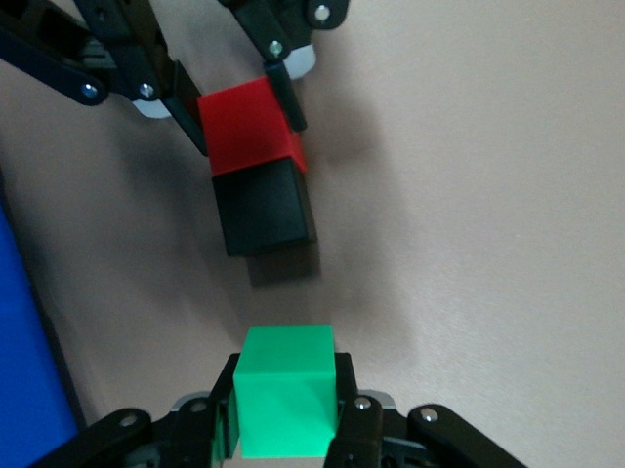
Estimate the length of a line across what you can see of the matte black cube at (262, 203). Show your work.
True span ~ 3.5 cm
Edge pixels: (253, 165), (273, 249)
Span in pixels = sqrt((273 - 253)**2 + (249 - 165)**2) = 86 px
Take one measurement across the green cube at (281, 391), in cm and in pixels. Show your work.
True span ~ 3.3 cm
Edge pixels: (236, 393), (335, 390)
Span in pixels = sqrt((335 - 236)**2 + (393 - 390)**2) = 99 px
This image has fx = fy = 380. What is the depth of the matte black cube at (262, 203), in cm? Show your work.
Distance from the camera = focal length * true span / span in pixels = 380 * 3.5 / 86 = 15.5 cm
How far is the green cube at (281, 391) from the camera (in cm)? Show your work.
Distance from the camera = focal length * true span / span in pixels = 380 * 3.3 / 99 = 12.7 cm
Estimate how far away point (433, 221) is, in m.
0.181
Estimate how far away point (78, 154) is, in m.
0.200
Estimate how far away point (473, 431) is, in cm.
10.0
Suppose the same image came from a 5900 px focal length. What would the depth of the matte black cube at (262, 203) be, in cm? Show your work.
Distance from the camera = focal length * true span / span in pixels = 5900 * 3.5 / 86 = 240.1 cm
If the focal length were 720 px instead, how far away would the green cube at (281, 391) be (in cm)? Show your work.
Distance from the camera = focal length * true span / span in pixels = 720 * 3.3 / 99 = 24.0 cm
